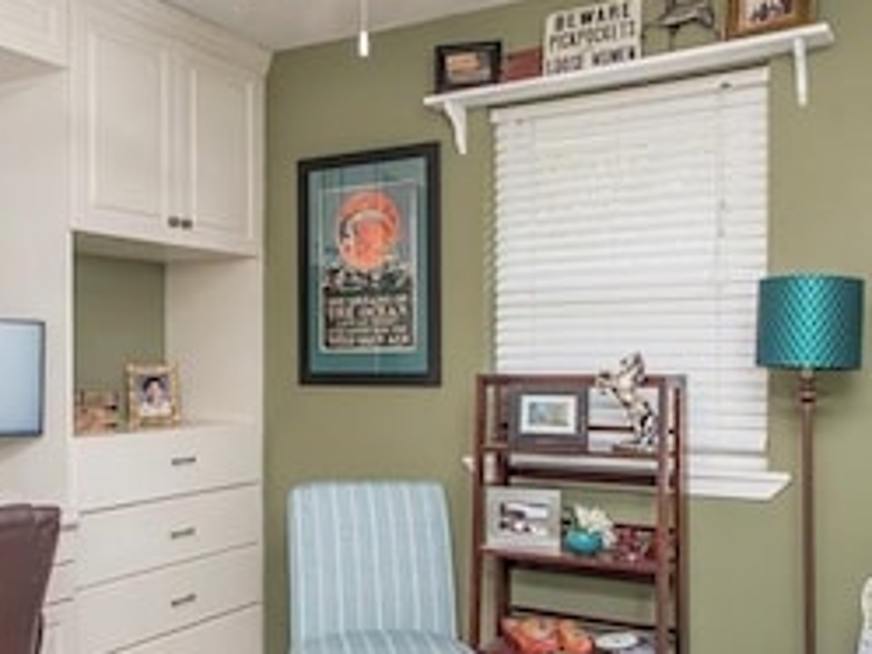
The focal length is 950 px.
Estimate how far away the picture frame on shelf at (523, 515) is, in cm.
293.4
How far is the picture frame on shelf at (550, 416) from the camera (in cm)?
287.9
